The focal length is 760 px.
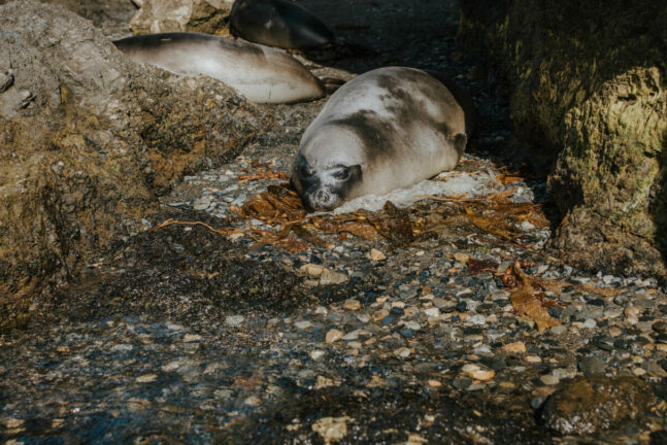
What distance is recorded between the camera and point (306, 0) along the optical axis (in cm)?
1124

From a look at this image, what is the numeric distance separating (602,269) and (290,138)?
2.94 meters

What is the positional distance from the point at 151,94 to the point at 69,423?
2.92 m

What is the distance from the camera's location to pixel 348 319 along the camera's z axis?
3.31 metres

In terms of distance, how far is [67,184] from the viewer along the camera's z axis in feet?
13.3

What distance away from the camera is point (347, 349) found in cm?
303

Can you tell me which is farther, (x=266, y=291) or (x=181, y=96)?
(x=181, y=96)

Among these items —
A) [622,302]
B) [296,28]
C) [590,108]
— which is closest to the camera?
[622,302]

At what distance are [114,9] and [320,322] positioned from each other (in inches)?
309

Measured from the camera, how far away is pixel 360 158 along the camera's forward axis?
465 cm

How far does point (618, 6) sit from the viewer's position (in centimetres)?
381

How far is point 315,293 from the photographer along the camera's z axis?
3575 mm

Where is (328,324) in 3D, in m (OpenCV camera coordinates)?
(-0.02, 0.44, 3.26)

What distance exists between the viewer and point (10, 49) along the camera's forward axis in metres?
4.57

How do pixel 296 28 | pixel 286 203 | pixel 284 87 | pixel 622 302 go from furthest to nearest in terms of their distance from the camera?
pixel 296 28
pixel 284 87
pixel 286 203
pixel 622 302

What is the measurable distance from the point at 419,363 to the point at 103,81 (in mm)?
2930

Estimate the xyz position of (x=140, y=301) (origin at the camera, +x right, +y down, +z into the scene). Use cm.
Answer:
(-86, 36, 350)

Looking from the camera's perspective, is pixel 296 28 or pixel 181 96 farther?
pixel 296 28

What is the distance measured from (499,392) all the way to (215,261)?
5.59ft

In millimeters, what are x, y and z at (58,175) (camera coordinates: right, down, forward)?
(-1408, -240, 4028)

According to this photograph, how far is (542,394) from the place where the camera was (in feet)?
8.64

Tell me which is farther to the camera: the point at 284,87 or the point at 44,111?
the point at 284,87

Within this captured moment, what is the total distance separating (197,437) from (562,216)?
2.47 metres
